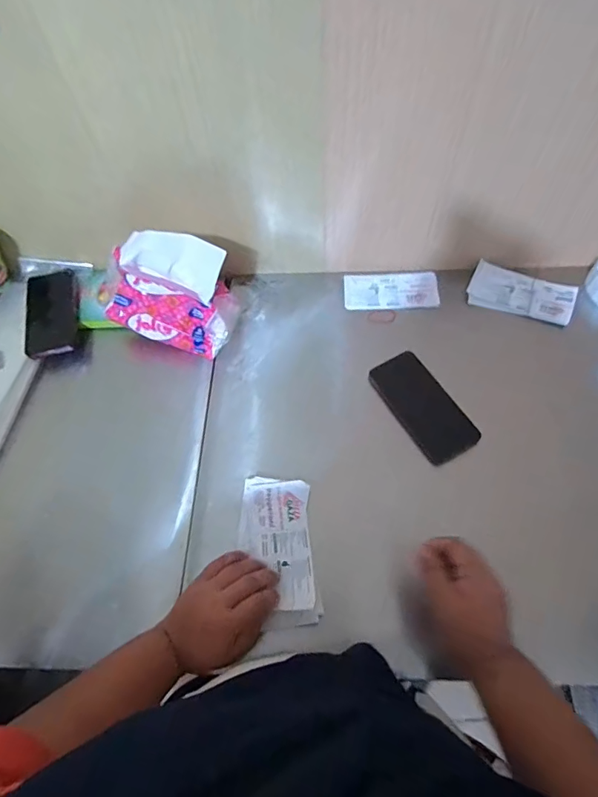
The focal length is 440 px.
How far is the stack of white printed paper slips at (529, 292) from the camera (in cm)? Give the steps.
Endpoints: (469, 280), (573, 310)
Actual size ≈ 17.3 cm
Size in pixels = √((573 - 469)² + (310 - 280)²) = 108 px
Depth = focal length × actual size / size in pixels = 440 × 17.3 / 108 = 70.5 cm
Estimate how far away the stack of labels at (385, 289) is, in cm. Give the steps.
Endpoints: (343, 295), (439, 291)
Actual size ≈ 15.8 cm
Size in pixels = √((439 - 343)² + (295 - 291)²) = 96 px
Depth = focal length × actual size / size in pixels = 440 × 15.8 / 96 = 72.4 cm
